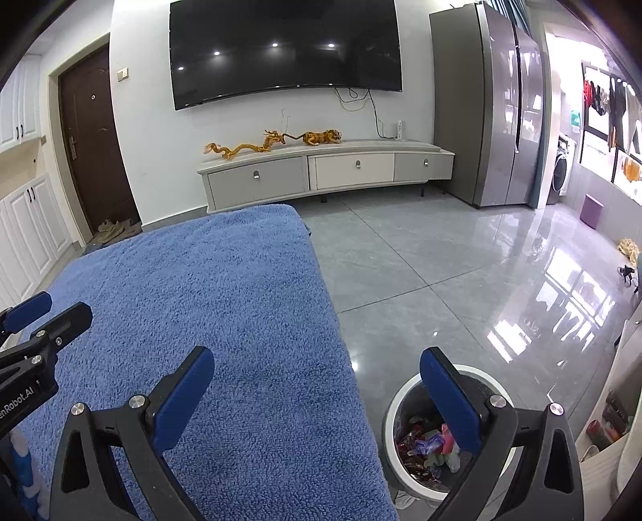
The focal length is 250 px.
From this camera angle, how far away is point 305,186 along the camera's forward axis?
143.3cm

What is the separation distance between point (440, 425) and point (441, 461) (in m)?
0.094

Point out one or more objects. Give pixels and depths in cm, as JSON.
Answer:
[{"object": "blue fluffy cloth", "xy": [209, 289], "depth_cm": 26.7}]

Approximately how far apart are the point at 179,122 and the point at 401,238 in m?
1.534

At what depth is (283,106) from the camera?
130.1cm

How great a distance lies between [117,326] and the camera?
0.730ft

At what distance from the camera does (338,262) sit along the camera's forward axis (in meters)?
1.107

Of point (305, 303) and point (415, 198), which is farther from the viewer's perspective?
point (415, 198)

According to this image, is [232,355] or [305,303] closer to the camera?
[232,355]

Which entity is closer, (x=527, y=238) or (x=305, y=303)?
(x=305, y=303)

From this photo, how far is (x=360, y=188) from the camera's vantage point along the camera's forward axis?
1.551 m

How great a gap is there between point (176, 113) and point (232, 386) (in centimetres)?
167.6

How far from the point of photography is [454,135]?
147.4cm

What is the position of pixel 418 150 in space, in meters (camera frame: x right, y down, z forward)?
(0.726, -0.931, 1.491)

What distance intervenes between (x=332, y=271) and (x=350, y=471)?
95.5cm

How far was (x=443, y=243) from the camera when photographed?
119.7cm

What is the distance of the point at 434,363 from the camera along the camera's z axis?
0.304ft

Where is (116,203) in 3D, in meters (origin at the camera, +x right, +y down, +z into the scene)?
(-1.925, -0.729, 1.689)
